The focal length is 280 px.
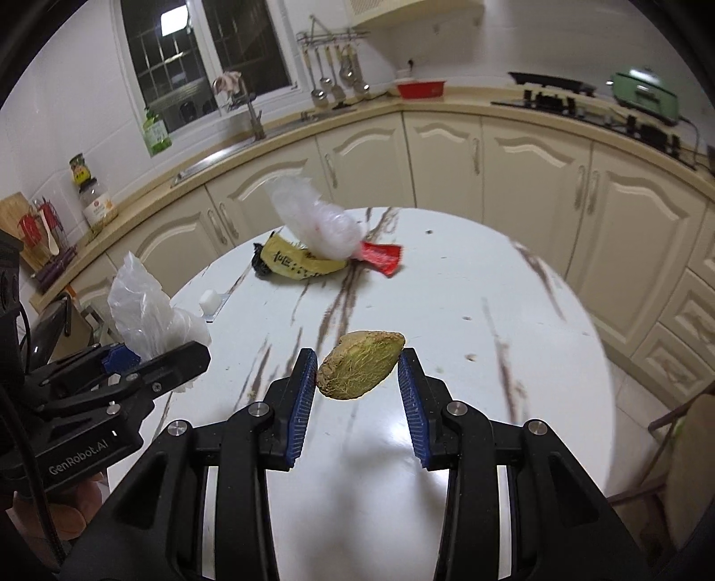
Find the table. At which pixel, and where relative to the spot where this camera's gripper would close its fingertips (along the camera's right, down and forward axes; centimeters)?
(469, 349), offset (9.5, 1.4, 8.4)

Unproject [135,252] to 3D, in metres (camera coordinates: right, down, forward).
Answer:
(-0.754, -0.124, 0.728)

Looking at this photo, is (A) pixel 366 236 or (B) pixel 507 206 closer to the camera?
(A) pixel 366 236

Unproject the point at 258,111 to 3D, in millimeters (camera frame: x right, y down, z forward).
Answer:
(-519, -963, 1215)

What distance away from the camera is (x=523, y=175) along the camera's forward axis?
29.28 inches

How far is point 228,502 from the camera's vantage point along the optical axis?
44 mm

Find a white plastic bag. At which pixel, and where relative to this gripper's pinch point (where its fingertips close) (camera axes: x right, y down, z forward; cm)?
[317, 224], offset (-3.8, -10.2, 14.6)

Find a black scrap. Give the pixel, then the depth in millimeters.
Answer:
[259, 264], 353 millimeters

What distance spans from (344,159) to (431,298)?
92.2 cm

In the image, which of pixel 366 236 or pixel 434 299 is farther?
pixel 366 236

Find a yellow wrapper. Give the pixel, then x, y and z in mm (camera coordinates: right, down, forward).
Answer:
[300,264], at (-62, -28, 310)

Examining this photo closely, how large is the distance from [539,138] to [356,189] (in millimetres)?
750

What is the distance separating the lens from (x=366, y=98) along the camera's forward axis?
1.402 metres

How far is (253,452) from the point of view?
0.061 meters

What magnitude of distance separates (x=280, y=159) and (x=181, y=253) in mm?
489

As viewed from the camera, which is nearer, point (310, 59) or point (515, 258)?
point (515, 258)

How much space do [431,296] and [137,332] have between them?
0.817 feet

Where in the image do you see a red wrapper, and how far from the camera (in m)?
[380,257], 0.315 m

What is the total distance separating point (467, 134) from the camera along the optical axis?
2.738 feet

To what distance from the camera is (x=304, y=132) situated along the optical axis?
2.876 ft

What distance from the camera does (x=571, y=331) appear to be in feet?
0.629

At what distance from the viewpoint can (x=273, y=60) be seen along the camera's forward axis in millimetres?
1138
